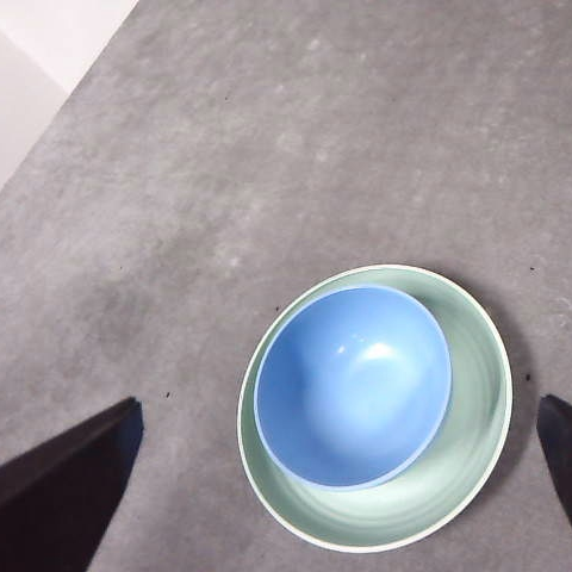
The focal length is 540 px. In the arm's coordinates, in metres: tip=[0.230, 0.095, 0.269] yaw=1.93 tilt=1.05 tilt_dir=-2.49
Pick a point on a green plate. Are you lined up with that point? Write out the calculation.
Green plate: at (390, 515)
Where the gripper would land if lowered straight down: (530, 563)
Error right in the picture ~ -0.081 m
Error up in the picture ~ 0.030 m
Picture right, in the arm's axes = (cos(yaw), sin(yaw)) = (cos(1.93), sin(1.93)) = (-0.352, 0.936)
Picture up, in the arm's axes = (-sin(yaw), cos(yaw)) = (-0.936, -0.352)
Move = error right * picture right + error up * picture up = -0.081 * (-0.352, 0.936) + 0.030 * (-0.936, -0.352) = (0.000, -0.086) m
New position = tip + move = (0.230, 0.095) + (0.000, -0.086) = (0.230, 0.009) m
Distance to move = sqrt(0.000**2 + (-0.086)**2) = 0.086 m
Lined up (within 0.02 m)? 0.086 >= 0.02, so no
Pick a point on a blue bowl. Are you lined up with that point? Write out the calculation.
Blue bowl: at (355, 374)
Where the gripper would land if lowered straight down: (530, 563)
Error right in the picture ~ -0.100 m
Error up in the picture ~ 0.128 m
Picture right, in the arm's axes = (cos(yaw), sin(yaw)) = (cos(1.93), sin(1.93)) = (-0.352, 0.936)
Picture up, in the arm's axes = (-sin(yaw), cos(yaw)) = (-0.936, -0.352)
Move = error right * picture right + error up * picture up = -0.100 * (-0.352, 0.936) + 0.128 * (-0.936, -0.352) = (-0.085, -0.139) m
New position = tip + move = (0.230, 0.095) + (-0.085, -0.139) = (0.145, -0.044) m
Distance to move = sqrt((-0.085)**2 + (-0.139)**2) = 0.163 m
Lined up (within 0.02 m)? 0.163 >= 0.02, so no
